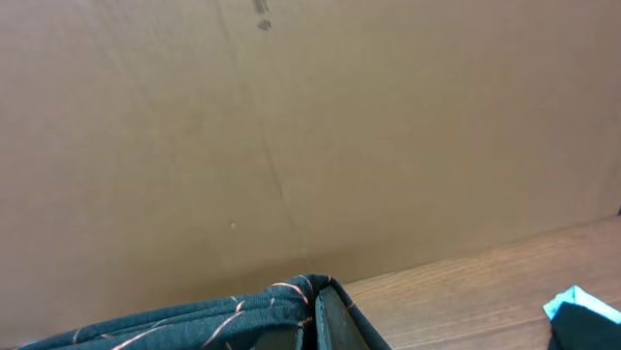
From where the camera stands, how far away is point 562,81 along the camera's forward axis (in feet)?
1.681

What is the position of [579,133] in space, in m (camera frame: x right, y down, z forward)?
(0.462, -0.070, 0.574)

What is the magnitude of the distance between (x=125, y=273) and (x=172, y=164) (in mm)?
271

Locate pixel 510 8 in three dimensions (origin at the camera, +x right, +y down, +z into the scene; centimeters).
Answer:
(26.3, -21.8, 44.2)

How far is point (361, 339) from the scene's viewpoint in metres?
0.062

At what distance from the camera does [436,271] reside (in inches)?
27.16

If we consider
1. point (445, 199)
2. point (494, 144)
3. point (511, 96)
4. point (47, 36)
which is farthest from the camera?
point (445, 199)

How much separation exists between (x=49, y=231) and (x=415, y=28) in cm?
64.7

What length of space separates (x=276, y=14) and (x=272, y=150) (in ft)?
0.630

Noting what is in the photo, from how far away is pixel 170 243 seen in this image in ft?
1.959

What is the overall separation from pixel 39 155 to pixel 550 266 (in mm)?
883

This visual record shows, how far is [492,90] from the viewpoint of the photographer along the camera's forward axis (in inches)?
19.97

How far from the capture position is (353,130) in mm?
517

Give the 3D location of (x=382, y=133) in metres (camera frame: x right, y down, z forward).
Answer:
(0.112, -0.064, 0.526)

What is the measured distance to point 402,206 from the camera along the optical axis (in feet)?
2.026

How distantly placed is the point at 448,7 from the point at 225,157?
0.370 metres

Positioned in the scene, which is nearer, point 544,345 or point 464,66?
point 464,66

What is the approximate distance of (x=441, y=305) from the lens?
0.626 metres

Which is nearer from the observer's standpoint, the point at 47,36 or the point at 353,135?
the point at 47,36

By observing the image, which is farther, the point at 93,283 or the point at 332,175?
the point at 93,283

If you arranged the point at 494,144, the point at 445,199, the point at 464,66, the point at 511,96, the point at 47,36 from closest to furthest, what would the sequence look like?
the point at 47,36 → the point at 464,66 → the point at 511,96 → the point at 494,144 → the point at 445,199

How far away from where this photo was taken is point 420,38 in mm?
450

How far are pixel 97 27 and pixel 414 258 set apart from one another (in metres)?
0.662
